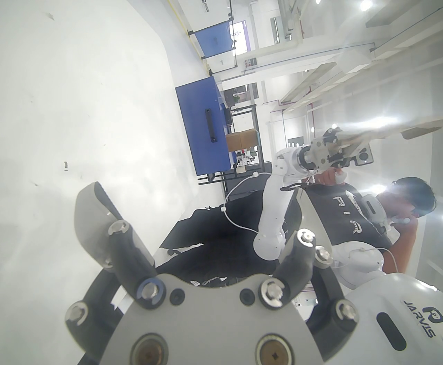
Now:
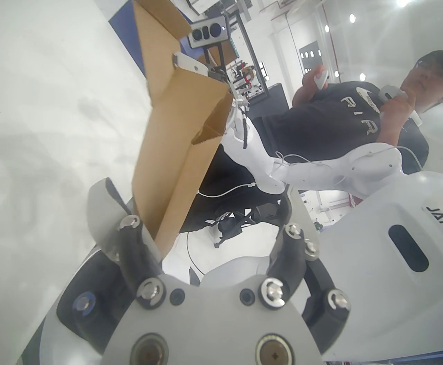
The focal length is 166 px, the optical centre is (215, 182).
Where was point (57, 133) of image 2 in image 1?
[133, 174]
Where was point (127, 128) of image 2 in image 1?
[170, 178]
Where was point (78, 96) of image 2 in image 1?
[149, 146]
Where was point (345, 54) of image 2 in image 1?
hidden
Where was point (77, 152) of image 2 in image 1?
[140, 193]
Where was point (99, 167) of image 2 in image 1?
[149, 210]
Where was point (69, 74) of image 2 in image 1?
[148, 127]
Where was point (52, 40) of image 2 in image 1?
[143, 97]
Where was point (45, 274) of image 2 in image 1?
hidden
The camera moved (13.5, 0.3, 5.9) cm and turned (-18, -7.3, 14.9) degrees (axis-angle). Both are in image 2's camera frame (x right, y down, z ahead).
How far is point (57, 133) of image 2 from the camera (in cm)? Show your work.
Match in image 1: (133, 174)
Lens distortion: too large to triangulate
Depth by eye ≈ 26.4 cm
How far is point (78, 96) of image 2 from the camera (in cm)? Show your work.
Match in image 1: (149, 146)
Lens distortion: too large to triangulate
Depth by eye ≈ 31.8 cm
